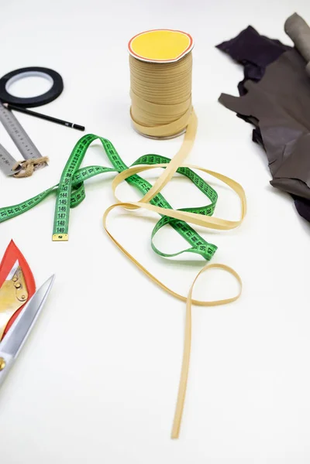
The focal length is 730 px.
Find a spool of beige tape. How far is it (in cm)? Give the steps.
Location: (160, 82)
Edge pixels: (160, 29), (160, 138)
Apparent size = 138 - 29 = 109 px
Real size ≈ 15.8 cm
Distance = focal length · real size / apparent size = 730 · 15.8 / 109 = 105.8 cm
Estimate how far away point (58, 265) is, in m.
0.909
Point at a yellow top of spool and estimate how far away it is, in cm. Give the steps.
Location: (160, 46)
Edge pixels: (128, 47), (193, 43)
Apparent size = √((193 - 128)² + (47 - 43)²) = 65 px
Real size ≈ 9.5 cm
Distance = focal length · real size / apparent size = 730 · 9.5 / 65 = 106.7 cm
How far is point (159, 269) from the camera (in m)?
0.907
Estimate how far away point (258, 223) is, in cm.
95.8
